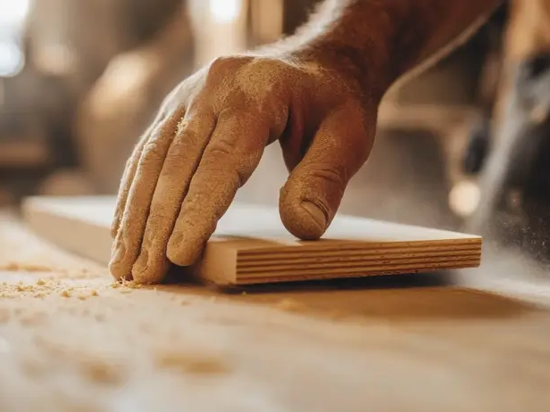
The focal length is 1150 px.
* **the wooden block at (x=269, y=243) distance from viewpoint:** 56.4 centimetres
